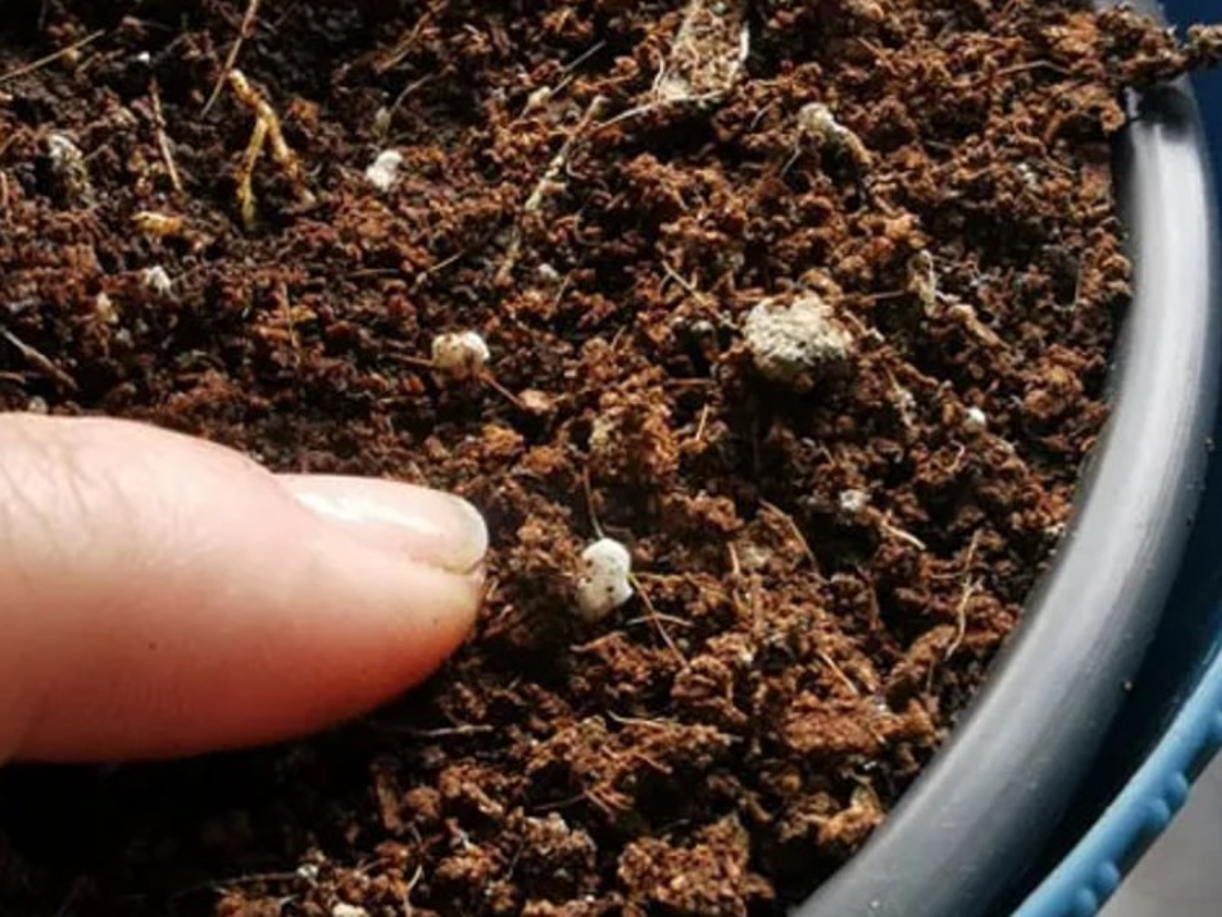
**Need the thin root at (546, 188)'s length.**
Roughly 0.5 in.

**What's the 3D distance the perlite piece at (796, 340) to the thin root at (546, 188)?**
Best guess: 0.8 in.

